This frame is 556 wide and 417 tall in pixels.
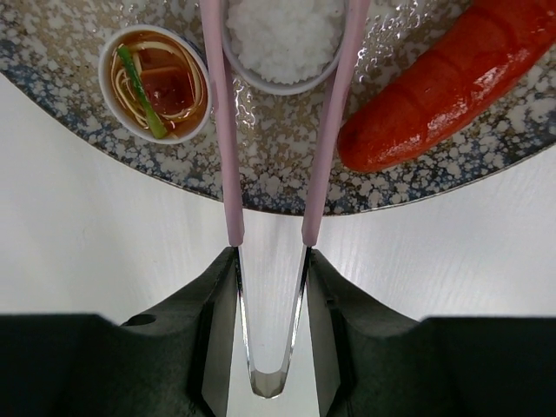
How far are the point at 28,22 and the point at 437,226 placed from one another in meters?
0.205

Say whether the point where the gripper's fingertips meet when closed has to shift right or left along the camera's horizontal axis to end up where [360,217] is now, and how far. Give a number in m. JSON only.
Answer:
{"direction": "right", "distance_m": 0.046}

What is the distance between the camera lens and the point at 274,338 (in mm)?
260

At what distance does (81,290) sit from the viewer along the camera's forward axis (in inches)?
9.90

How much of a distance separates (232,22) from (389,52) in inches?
2.36

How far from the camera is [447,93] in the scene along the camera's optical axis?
0.109 meters

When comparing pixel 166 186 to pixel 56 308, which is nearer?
pixel 166 186

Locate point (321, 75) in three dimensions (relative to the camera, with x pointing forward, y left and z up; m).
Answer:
(0.113, -0.014, 0.046)

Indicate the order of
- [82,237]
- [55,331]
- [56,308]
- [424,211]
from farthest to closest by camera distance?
1. [56,308]
2. [82,237]
3. [424,211]
4. [55,331]

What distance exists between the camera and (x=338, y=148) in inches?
5.27

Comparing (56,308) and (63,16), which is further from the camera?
(56,308)

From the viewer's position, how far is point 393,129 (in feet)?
0.390

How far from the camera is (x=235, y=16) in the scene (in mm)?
107

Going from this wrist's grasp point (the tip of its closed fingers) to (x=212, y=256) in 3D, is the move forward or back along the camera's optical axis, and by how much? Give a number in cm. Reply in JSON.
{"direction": "forward", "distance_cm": 6.4}

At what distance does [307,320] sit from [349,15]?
0.306ft

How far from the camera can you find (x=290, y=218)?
187 millimetres

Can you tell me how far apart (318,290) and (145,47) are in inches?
3.94

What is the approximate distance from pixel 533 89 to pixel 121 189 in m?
0.197

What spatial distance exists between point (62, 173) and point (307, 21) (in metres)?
0.157

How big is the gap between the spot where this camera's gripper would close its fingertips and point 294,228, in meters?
0.045

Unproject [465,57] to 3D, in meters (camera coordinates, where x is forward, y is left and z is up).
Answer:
(0.105, -0.058, 0.048)

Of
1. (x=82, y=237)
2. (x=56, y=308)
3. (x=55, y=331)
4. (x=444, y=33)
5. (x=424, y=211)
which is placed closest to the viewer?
(x=55, y=331)

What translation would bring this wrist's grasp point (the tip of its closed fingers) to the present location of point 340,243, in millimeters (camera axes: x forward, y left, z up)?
(46, -37, 1)

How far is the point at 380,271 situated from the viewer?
0.205m

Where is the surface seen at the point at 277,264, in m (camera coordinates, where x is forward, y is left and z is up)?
(0.211, 0.001, -0.033)

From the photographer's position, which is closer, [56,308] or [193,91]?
[193,91]

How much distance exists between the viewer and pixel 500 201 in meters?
0.167
